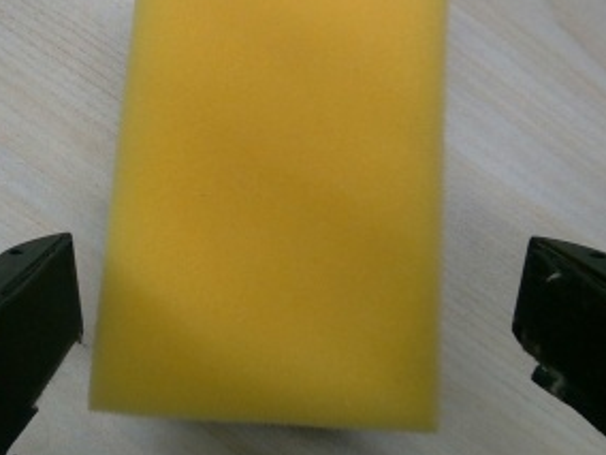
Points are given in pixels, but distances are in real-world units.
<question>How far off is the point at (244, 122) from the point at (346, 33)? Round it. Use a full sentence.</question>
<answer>Between the point at (346, 33) and the point at (244, 122), the distance is 3 cm.</answer>
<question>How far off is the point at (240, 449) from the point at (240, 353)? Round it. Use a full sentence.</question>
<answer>Between the point at (240, 353) and the point at (240, 449), the distance is 5 cm.</answer>
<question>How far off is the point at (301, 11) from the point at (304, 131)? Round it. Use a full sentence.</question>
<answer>Between the point at (304, 131) and the point at (301, 11), the distance is 3 cm.</answer>
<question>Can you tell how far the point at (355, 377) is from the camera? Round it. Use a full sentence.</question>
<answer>The depth of the point at (355, 377) is 10 cm.</answer>
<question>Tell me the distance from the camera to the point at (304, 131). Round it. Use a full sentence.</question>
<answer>In camera coordinates, the point at (304, 131) has a depth of 10 cm.</answer>
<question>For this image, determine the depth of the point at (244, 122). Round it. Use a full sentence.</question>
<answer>The scene depth at the point at (244, 122) is 10 cm.</answer>
